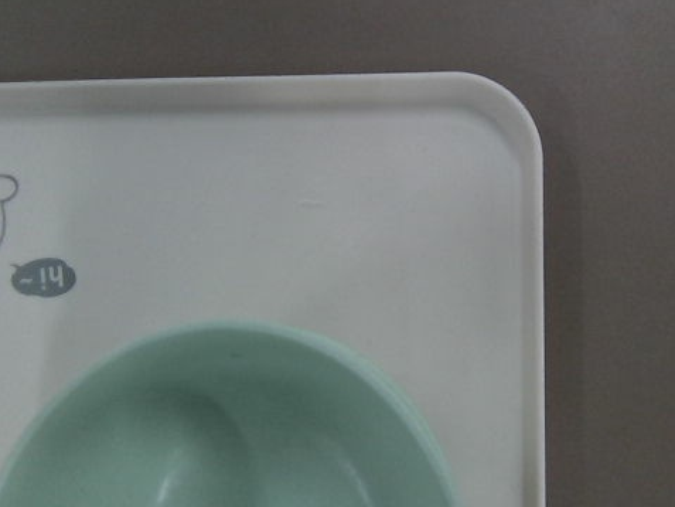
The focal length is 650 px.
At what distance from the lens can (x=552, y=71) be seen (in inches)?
10.06

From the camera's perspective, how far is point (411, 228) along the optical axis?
0.845 feet

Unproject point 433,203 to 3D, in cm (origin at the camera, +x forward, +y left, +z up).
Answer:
(25.7, -3.8, 2.0)

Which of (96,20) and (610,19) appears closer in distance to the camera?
(610,19)

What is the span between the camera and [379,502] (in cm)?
23.0

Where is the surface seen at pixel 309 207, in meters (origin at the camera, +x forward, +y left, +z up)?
(0.265, 0.011, 0.019)

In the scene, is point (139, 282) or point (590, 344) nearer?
point (590, 344)

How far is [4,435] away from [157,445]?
9.0cm

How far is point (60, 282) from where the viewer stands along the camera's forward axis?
0.280 meters

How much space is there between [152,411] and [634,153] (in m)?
0.200

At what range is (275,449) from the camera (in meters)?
0.236

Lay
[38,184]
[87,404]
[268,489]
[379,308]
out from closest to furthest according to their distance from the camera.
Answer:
[87,404] < [268,489] < [379,308] < [38,184]

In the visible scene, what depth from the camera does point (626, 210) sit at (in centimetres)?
24.5

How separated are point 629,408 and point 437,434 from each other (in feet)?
0.237

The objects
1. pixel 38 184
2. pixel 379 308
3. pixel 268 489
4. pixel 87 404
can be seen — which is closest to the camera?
pixel 87 404

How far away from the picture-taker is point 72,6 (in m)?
0.293

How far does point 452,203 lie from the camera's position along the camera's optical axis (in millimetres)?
256

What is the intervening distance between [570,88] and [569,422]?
0.426 ft

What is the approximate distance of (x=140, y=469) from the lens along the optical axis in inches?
8.86

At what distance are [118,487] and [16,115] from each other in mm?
167

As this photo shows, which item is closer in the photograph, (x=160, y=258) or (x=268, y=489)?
(x=268, y=489)

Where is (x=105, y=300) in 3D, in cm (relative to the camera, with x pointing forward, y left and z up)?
(27.6, 9.5, -1.9)
